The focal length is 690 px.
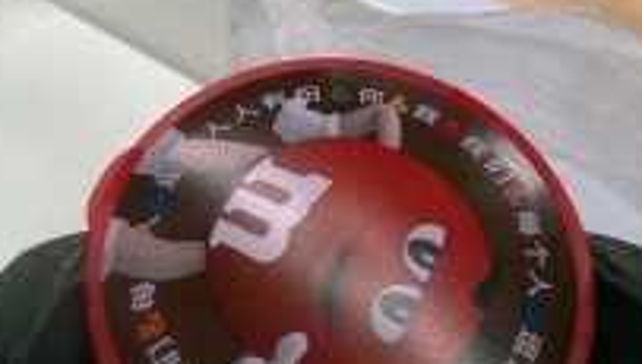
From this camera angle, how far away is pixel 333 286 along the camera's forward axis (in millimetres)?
85

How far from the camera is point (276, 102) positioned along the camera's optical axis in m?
0.097

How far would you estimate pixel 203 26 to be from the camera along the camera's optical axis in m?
0.352

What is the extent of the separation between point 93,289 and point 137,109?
0.955ft

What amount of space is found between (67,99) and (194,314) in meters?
0.315

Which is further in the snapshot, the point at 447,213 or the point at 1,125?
the point at 1,125

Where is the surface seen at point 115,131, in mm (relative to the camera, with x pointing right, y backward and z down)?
(-105, -351, -25)

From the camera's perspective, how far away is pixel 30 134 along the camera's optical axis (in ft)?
1.151

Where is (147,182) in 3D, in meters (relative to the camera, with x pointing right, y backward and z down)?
(-0.023, -0.090, 0.000)

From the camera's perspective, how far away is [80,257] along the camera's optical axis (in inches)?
3.48

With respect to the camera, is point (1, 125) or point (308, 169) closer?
point (308, 169)

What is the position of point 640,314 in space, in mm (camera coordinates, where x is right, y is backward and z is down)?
(38, -82, 16)

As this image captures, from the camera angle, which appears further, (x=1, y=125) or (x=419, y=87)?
(x=1, y=125)

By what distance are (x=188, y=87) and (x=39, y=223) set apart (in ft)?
0.359

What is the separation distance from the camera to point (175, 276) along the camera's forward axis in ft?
0.278

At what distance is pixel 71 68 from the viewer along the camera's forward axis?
386mm

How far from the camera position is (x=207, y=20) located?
350 millimetres

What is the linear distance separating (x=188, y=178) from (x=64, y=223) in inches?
9.53

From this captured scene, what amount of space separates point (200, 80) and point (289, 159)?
0.291 metres

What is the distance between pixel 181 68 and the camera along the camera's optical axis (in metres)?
0.380

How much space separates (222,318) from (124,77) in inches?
12.60
